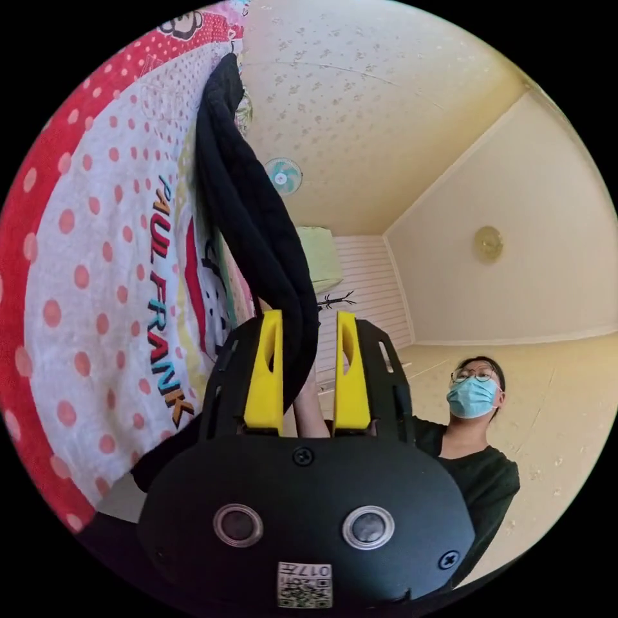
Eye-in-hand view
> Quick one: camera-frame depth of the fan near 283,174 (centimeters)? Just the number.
114.9
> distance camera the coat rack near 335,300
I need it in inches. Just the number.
99.3
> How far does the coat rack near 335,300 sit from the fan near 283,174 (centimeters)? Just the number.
172.1
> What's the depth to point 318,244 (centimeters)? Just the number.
232.3
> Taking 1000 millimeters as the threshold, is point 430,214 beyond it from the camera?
Yes
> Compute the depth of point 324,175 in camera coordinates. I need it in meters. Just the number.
1.478
